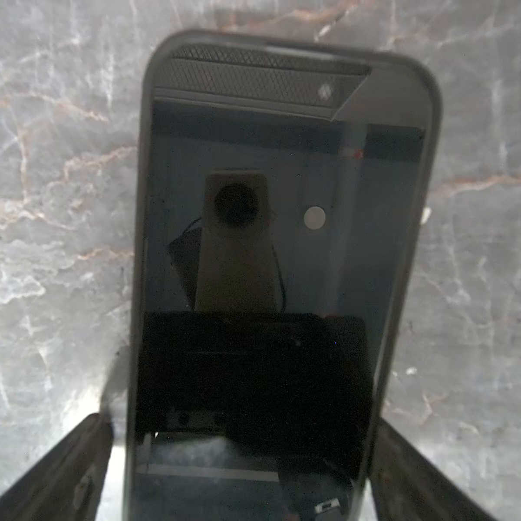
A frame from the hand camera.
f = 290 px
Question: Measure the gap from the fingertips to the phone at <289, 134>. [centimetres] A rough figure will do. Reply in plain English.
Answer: 9 cm in a straight line.

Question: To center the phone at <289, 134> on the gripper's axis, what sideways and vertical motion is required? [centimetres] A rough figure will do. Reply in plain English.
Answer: The gripper should go 1 cm right and 8 cm up.

